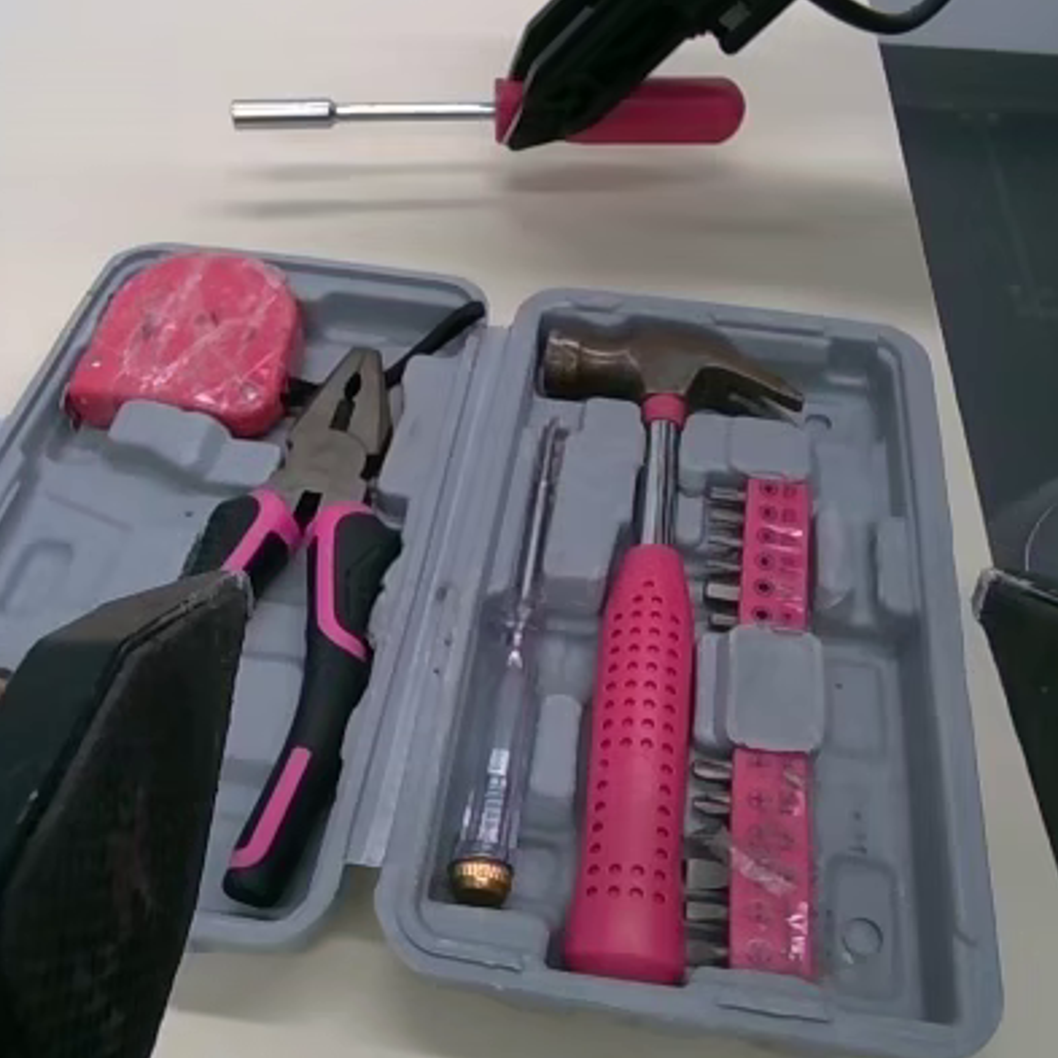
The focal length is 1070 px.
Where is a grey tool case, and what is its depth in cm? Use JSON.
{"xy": [897, 666], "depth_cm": 25.5}
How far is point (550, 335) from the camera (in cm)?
30.4
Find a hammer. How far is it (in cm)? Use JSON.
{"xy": [636, 747], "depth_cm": 22.5}
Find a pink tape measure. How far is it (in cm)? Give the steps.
Pixel: (181, 343)
Edges: (94, 334), (298, 350)
Size in the image = √((298 - 94)² + (350 - 334)²) = 205 px
Real size ≈ 5.8 cm
Distance from the camera = focal length · real size / size in the image = 1070 · 5.8 / 205 = 30.3 cm
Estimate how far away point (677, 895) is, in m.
0.209
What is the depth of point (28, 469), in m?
0.280
